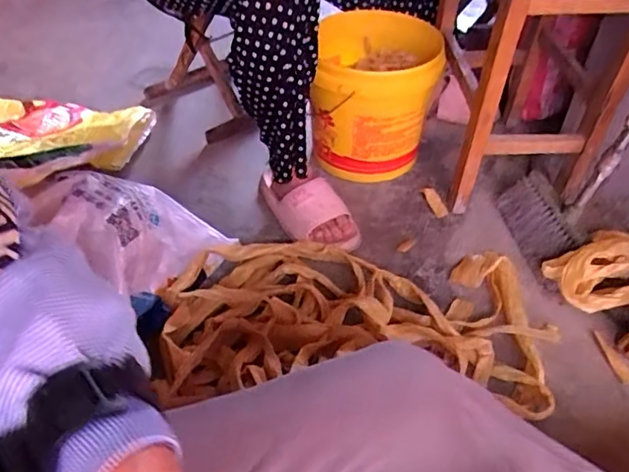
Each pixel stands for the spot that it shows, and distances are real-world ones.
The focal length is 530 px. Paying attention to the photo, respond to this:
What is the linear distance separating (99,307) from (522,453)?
13.87 inches

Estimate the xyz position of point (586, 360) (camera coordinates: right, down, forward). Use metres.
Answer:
(0.389, 0.179, 0.773)

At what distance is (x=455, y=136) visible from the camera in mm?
1118

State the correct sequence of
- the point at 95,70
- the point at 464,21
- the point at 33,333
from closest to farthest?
the point at 33,333 → the point at 95,70 → the point at 464,21

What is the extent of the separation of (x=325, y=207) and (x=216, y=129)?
1.275ft

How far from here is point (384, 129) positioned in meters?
0.95

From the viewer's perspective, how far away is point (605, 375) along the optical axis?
2.488 feet

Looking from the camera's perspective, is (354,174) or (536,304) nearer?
(536,304)

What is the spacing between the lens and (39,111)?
1.13 meters

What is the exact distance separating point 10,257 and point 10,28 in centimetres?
152.6

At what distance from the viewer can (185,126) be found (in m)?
1.23

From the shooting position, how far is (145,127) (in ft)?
3.57

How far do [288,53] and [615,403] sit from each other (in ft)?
2.12

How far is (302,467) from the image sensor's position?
13.69 inches

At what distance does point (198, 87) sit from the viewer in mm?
1225

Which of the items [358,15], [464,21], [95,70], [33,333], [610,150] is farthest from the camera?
[464,21]

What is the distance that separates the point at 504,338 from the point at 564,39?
62.7cm

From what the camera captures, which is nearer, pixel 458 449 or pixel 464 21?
pixel 458 449

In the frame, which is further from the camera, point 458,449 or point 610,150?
point 610,150

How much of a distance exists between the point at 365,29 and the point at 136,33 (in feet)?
2.94

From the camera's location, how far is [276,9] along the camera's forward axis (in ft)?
2.21

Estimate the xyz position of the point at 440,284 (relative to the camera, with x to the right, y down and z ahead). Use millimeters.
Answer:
(203, 79, 866)

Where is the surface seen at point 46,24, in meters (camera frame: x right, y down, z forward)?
(-0.747, -0.592, 1.464)
